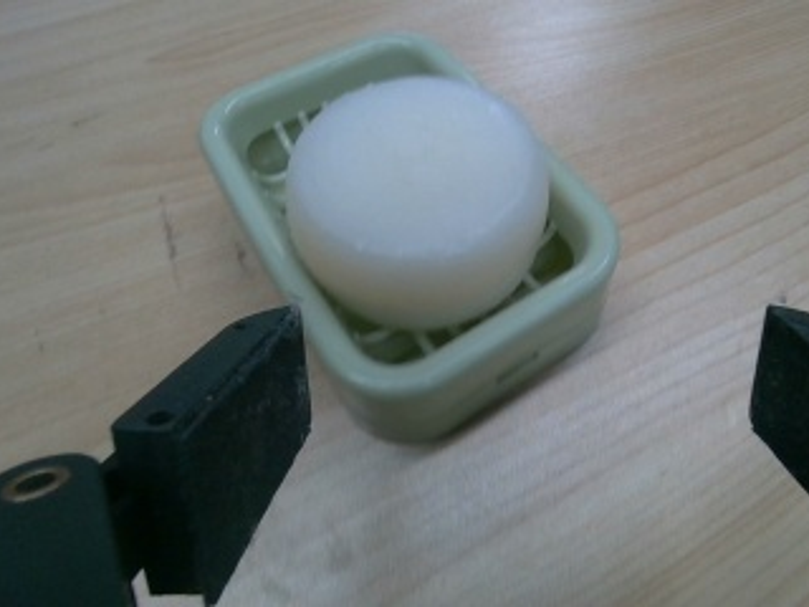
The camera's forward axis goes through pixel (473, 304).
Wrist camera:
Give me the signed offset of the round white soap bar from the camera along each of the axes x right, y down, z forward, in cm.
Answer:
(-1.3, -3.2, 13.1)
